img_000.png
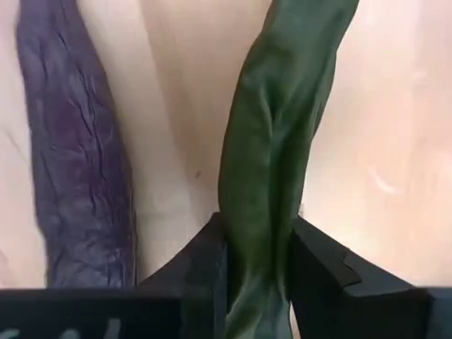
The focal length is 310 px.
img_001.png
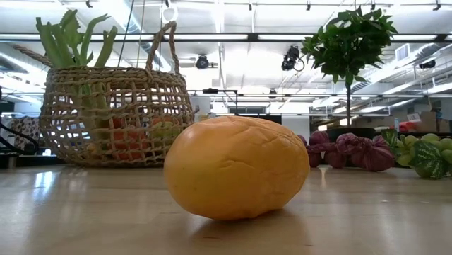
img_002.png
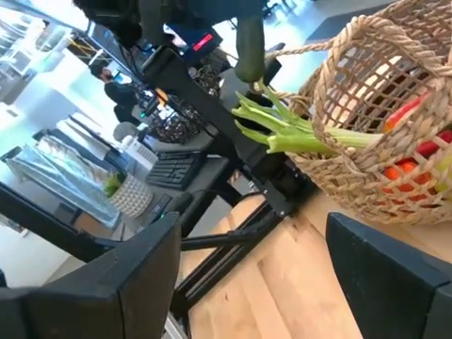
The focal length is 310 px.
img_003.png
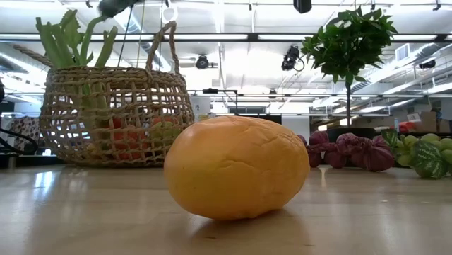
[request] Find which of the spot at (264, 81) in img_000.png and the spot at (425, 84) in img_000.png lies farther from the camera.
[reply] spot at (425, 84) in img_000.png
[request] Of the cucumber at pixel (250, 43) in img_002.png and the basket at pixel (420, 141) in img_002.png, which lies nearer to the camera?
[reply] basket
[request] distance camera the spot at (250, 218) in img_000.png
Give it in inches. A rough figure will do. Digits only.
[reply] 3
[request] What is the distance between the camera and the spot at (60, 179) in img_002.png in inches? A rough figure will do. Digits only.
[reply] 179
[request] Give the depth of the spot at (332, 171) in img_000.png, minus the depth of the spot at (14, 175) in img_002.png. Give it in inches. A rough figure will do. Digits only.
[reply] -172
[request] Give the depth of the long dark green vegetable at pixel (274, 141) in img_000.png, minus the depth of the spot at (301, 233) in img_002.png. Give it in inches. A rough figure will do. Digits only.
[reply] -19
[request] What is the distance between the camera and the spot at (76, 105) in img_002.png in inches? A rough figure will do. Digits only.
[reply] 185
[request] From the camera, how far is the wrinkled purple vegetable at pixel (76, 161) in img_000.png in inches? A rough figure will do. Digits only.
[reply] 4
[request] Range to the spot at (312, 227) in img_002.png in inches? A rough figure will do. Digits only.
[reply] 23
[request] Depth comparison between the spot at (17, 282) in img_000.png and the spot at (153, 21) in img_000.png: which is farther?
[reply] spot at (17, 282) in img_000.png
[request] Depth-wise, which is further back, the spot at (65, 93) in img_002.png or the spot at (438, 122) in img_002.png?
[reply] spot at (65, 93) in img_002.png
